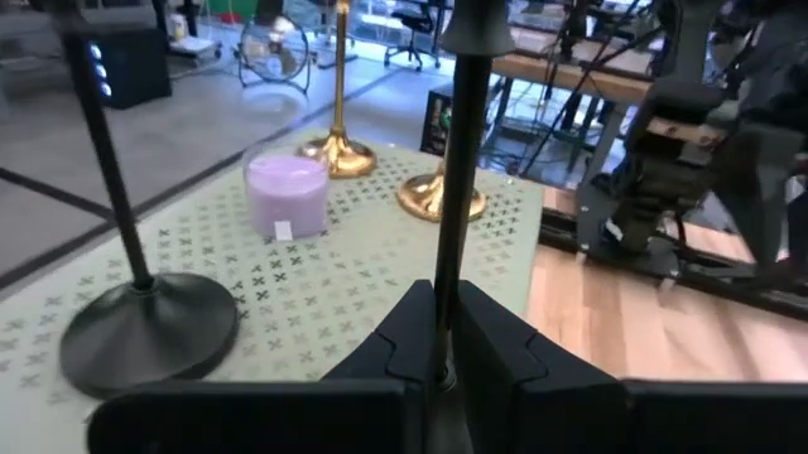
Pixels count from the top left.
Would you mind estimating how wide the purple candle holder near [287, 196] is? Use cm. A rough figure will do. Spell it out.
Five centimetres.
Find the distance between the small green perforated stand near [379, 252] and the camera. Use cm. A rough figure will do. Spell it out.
Twenty-six centimetres.
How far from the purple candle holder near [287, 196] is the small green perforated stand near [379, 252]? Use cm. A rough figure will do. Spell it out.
Seven centimetres.
